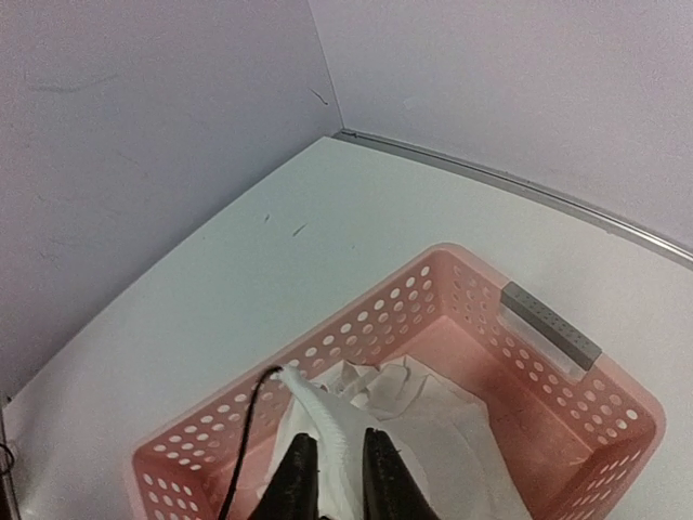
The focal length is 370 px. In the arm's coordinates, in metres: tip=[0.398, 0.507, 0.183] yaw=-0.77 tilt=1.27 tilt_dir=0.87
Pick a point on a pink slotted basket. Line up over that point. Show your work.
Pink slotted basket: pixel (576, 439)
Going straight down, the gripper lands at: (403, 515)
Error right in the image ≈ 0.136 m
Error up in the image ≈ 0.030 m
Image right, in the arm's axes = (cos(yaw), sin(yaw)) = (cos(-0.77), sin(-0.77)) = (0.718, -0.696)
Image up, in the arm's axes = (-sin(yaw), cos(yaw)) = (0.696, 0.718)
Move = error right · image right + error up · image up = 0.136 · (0.718, -0.696) + 0.030 · (0.696, 0.718) = (0.119, -0.073) m
Goal = tip + move = (0.398, 0.507) + (0.119, -0.073) = (0.517, 0.434) m
Length of the move = √(0.119² + (-0.073)²) = 0.140 m
Lined up to begin with (within 0.02 m)? 0.140 ≥ 0.02, so no
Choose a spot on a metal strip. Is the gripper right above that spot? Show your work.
Metal strip: pixel (509, 183)
Going straight down, the gripper lands at: (403, 515)
Error right in the image ≈ 0.184 m
Error up in the image ≈ 0.351 m
Image right, in the arm's axes = (cos(yaw), sin(yaw)) = (cos(-0.77), sin(-0.77)) = (0.718, -0.696)
Image up, in the arm's axes = (-sin(yaw), cos(yaw)) = (0.696, 0.718)
Move = error right · image right + error up · image up = 0.184 · (0.718, -0.696) + 0.351 · (0.696, 0.718) = (0.376, 0.124) m
Goal = tip + move = (0.398, 0.507) + (0.376, 0.124) = (0.774, 0.631) m
Length of the move = √(0.376² + 0.124²) = 0.396 m
Lined up (within 0.02 m)? 0.396 ≥ 0.02, so no
